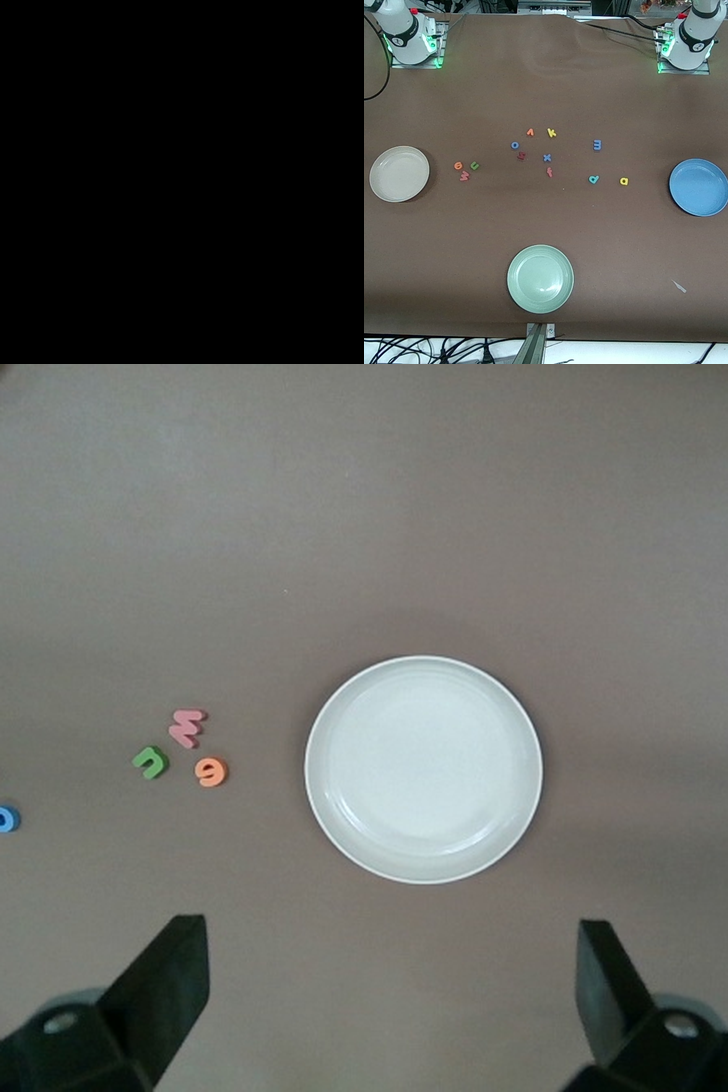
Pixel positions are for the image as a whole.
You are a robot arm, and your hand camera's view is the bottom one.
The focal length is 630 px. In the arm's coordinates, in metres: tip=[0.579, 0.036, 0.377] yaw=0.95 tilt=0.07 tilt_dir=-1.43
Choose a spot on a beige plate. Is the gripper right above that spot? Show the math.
Beige plate: pixel (423, 769)
Spot straight below the gripper: (443, 703)
Error right in the picture ≈ -0.018 m
Error up in the picture ≈ -0.058 m
Picture right, in the arm's axes = (cos(yaw), sin(yaw)) = (cos(0.95), sin(0.95)) = (0.582, 0.813)
Picture up, in the arm's axes = (-sin(yaw), cos(yaw)) = (-0.813, 0.582)
Move = error right × picture right + error up × picture up = -0.018 × (0.582, 0.813) + (-0.058) × (-0.813, 0.582) = (0.037, -0.048) m
Goal = tip + move = (0.579, 0.036) + (0.037, -0.048) = (0.616, -0.012) m
Distance to move = √(0.037² + (-0.048)²) = 0.061 m
Lined up (within 0.02 m)? 0.061 ≥ 0.02, so no
